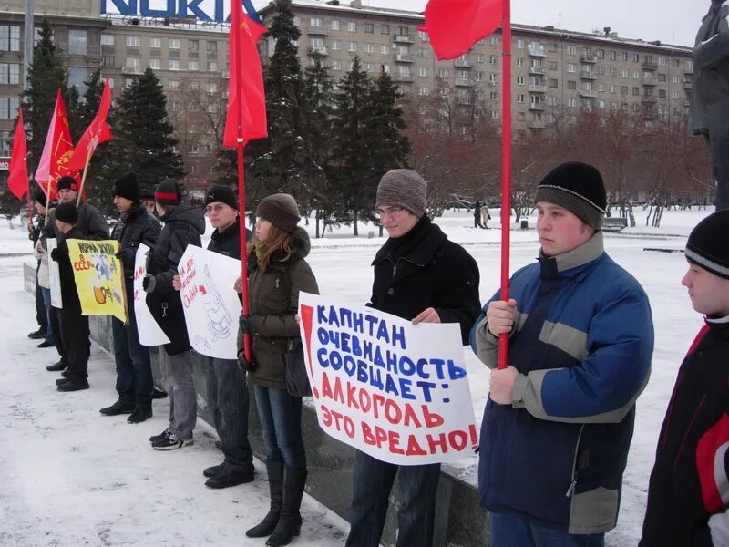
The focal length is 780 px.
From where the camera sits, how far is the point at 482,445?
108 inches

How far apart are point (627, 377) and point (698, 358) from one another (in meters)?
0.37

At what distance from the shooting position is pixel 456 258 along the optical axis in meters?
3.48

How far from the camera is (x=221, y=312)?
204 inches

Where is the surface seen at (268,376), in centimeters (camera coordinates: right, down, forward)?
(-53, 56, 428)

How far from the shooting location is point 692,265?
2.13 m

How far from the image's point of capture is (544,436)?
8.25 feet

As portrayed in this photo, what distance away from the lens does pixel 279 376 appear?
14.0 feet

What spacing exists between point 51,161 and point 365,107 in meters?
30.1

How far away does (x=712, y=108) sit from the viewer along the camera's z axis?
3461 millimetres

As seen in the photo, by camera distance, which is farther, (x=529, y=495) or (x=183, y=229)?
(x=183, y=229)

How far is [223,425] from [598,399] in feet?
10.8

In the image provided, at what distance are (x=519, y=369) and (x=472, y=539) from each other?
113 centimetres

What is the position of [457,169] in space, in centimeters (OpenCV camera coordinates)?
(560, -626, 4694)

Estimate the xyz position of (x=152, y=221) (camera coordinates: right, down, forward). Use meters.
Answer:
(-1.78, -0.43, 6.59)

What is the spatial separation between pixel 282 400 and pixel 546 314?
2030 millimetres

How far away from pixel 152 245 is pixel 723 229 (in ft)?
16.8

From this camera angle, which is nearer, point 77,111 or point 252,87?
point 252,87

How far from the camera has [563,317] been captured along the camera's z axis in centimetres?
255

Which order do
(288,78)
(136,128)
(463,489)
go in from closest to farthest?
(463,489) → (288,78) → (136,128)

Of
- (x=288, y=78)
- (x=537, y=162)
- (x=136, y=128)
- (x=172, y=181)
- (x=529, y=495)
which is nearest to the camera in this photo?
(x=529, y=495)

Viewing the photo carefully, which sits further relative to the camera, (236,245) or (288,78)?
(288,78)

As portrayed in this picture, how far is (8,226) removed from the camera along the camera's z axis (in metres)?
42.0
